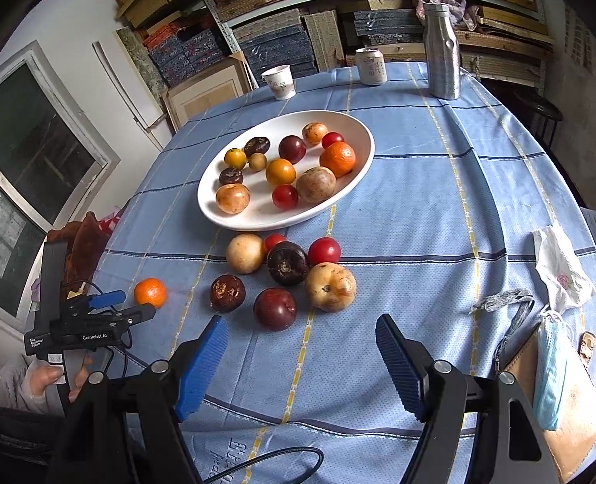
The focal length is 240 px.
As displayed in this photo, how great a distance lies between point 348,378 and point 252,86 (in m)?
1.471

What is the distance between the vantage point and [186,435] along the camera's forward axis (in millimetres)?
170

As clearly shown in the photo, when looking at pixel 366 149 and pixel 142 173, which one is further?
pixel 142 173

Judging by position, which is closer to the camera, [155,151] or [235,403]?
[235,403]

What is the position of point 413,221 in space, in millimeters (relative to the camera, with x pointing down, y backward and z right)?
(-23, -238, 122)

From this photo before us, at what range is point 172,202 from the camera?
42.2 centimetres

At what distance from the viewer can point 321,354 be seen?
0.636ft

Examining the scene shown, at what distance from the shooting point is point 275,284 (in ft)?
0.813

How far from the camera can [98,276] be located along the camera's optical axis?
0.382m

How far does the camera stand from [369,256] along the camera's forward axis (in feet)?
0.764

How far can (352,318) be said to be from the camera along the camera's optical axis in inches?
8.03

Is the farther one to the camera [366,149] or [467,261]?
[366,149]

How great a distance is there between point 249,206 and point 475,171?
300 mm

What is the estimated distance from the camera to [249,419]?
0.174m

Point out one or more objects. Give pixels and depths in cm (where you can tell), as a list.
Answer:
- face mask (551,364)
- can (370,66): 41.9 cm
- paper cup (280,81): 50.0 cm
- pouch (554,428)
- metal bottle (442,50)
- tissue (560,267)

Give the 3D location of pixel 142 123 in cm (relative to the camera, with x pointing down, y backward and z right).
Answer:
(-79.3, -122.7, -102.0)

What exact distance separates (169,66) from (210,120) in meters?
1.200

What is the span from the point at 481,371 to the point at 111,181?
5.312 ft
